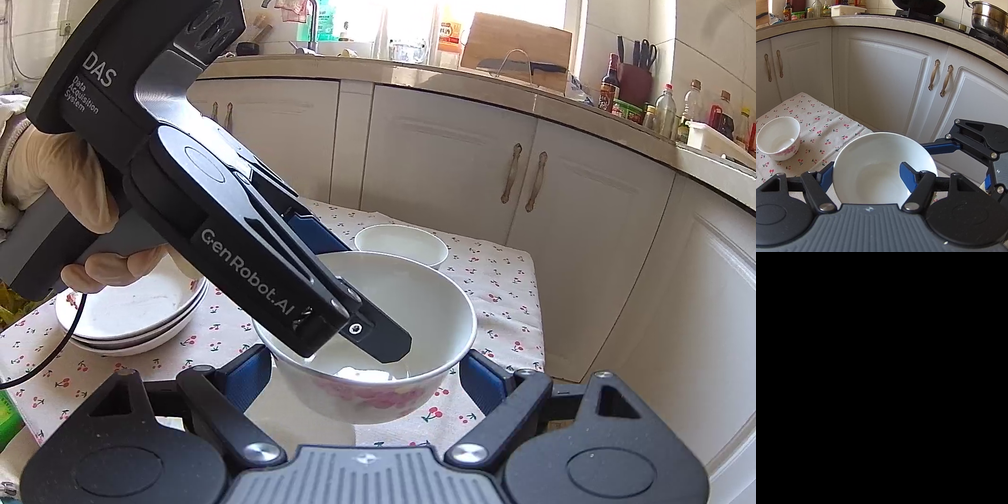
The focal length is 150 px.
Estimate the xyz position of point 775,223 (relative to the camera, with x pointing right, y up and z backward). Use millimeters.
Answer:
(-44, -41, -38)

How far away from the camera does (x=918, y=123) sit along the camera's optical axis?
721 mm

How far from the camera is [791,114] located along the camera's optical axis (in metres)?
0.374

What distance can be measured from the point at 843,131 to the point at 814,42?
59.7 cm

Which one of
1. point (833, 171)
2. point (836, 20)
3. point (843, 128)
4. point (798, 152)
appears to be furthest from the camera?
point (836, 20)

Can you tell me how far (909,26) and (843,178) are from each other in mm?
544

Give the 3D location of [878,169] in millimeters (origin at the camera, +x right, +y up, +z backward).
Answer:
(-4, -51, -167)

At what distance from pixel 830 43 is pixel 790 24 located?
32.6 centimetres

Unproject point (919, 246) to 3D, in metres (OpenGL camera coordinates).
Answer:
(0.014, -0.042, -0.037)

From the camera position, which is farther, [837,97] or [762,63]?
[837,97]

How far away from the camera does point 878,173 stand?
6.46 inches

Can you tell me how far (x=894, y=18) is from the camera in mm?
448

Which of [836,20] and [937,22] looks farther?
[836,20]

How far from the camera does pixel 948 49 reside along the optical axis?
45.2cm

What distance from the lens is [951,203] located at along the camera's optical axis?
5.9 centimetres

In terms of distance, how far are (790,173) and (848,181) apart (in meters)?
0.186

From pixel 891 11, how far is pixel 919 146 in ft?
3.820

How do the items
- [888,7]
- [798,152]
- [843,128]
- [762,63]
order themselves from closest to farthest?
1. [798,152]
2. [843,128]
3. [762,63]
4. [888,7]

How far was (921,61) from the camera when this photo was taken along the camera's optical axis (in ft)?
1.806

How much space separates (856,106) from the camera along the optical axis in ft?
2.994

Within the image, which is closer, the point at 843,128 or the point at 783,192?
the point at 783,192

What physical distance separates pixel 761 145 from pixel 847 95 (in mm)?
717

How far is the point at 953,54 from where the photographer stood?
1.473ft
